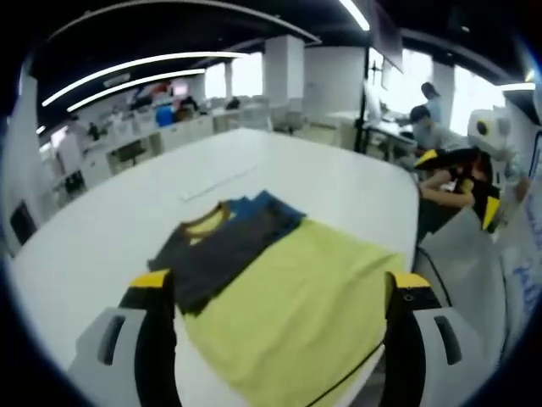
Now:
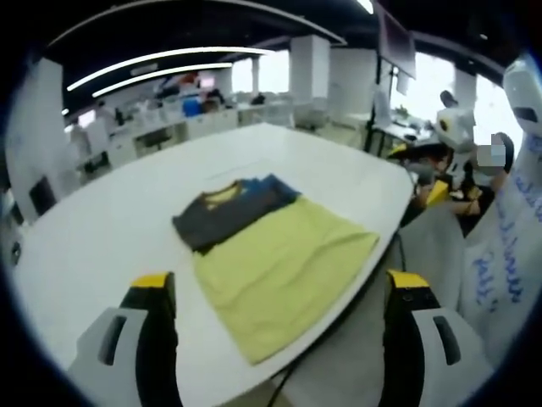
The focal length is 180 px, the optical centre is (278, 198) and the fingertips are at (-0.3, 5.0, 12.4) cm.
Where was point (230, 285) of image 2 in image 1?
[243, 350]
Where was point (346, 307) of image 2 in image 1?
[385, 346]
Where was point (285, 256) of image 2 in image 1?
[307, 299]
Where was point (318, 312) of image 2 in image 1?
[358, 363]
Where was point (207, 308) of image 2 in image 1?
[220, 383]
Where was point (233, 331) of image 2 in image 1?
out of view
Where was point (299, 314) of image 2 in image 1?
[337, 368]
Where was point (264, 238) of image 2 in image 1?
[273, 283]
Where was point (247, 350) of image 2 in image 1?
out of view
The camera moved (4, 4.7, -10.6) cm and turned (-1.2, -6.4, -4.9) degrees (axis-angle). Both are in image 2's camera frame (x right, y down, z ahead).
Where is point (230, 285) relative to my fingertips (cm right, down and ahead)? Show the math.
Match in image 1: (243, 350)
Lens distortion: too large to triangulate
Estimated depth ≈ 28.4 cm
Right of the camera ≈ -8.4 cm
Down from the camera ≈ 15.3 cm
Offset = (right, down, depth) - fingertips = (-8.4, 15.3, 28.4) - (-0.3, 5.0, 12.4) = (-8.1, 10.3, 16.0) cm
Is that point where the fingertips would close? no
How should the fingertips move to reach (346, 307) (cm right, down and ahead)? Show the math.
Match in image 1: (385, 346)
Lens distortion: too large to triangulate
Estimated depth ≈ 26.3 cm
Right of the camera ≈ 12.3 cm
Down from the camera ≈ 19.4 cm
Offset = (right, down, depth) - fingertips = (12.3, 19.4, 26.3) - (-0.3, 5.0, 12.4) = (12.6, 14.4, 13.9) cm
Is that point where the fingertips would close? no
